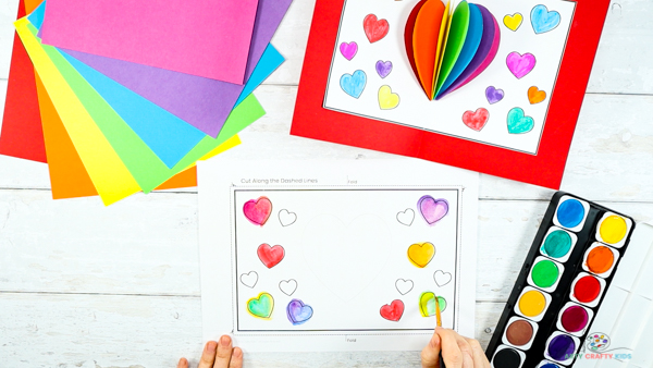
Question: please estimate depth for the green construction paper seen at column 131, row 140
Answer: About 47.5 cm.

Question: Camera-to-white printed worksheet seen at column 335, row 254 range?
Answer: About 49.1 cm.

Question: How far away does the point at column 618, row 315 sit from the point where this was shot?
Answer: About 47.4 cm.

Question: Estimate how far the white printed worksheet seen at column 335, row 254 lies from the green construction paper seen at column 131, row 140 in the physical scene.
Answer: About 22.9 cm.

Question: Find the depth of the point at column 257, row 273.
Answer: About 49.1 cm.

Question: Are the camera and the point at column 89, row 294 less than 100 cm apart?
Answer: Yes.

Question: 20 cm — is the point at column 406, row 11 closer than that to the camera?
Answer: No.

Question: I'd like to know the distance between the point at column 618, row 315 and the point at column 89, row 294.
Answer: About 52.7 cm.

